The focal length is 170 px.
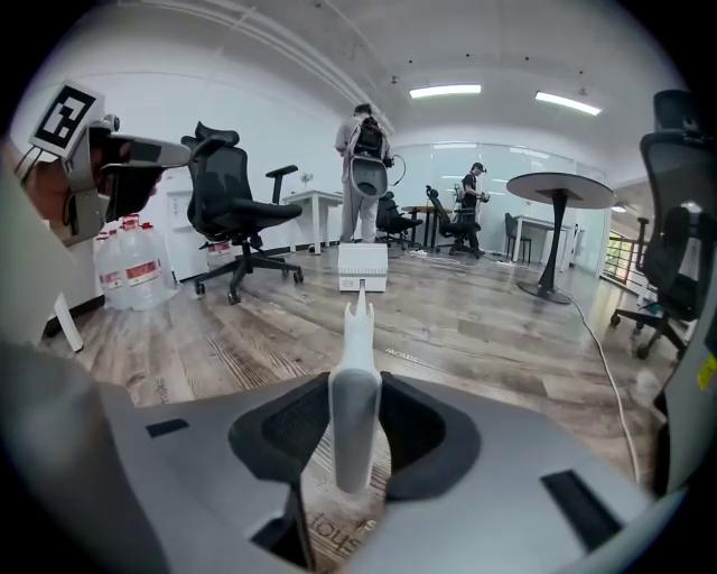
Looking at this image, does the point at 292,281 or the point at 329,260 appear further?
the point at 329,260

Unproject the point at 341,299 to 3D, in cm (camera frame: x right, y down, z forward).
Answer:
(-7.9, 4.0, 72.9)

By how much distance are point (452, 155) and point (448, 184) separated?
2.190 ft

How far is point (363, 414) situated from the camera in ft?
0.309

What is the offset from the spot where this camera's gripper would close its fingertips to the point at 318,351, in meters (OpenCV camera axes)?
(-0.097, 0.102, 0.307)

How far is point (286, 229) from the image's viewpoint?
6.848 feet

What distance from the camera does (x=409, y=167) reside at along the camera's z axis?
3.257 metres

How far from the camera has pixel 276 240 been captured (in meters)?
1.998

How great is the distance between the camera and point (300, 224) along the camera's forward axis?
226.5 centimetres

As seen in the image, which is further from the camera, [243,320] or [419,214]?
[419,214]

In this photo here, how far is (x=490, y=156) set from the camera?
237.4 cm

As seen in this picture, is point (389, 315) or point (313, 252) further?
point (313, 252)

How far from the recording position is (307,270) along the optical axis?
4.015 ft

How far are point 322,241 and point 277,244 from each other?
0.828 metres

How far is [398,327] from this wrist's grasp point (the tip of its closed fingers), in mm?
438

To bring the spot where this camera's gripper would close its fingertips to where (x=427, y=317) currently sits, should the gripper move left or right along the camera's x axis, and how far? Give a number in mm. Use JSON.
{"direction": "right", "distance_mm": 251}

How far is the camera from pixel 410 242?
2.876 m

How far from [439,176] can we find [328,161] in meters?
2.336

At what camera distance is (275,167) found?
5.522 ft

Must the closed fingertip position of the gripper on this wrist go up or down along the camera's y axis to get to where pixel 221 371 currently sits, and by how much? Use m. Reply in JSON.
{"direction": "down", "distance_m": 0.140}

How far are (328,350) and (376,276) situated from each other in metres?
0.464

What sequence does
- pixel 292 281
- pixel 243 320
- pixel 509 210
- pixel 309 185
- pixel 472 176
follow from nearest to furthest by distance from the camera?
1. pixel 243 320
2. pixel 292 281
3. pixel 309 185
4. pixel 472 176
5. pixel 509 210

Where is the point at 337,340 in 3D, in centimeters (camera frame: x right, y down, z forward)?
(-6.0, 13.9, 46.1)

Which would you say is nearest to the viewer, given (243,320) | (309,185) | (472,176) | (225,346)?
(225,346)

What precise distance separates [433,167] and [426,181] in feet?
1.109

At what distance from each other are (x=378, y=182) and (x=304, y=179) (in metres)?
1.141

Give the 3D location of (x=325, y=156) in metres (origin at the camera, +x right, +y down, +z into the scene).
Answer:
(-0.544, -2.162, 2.280)
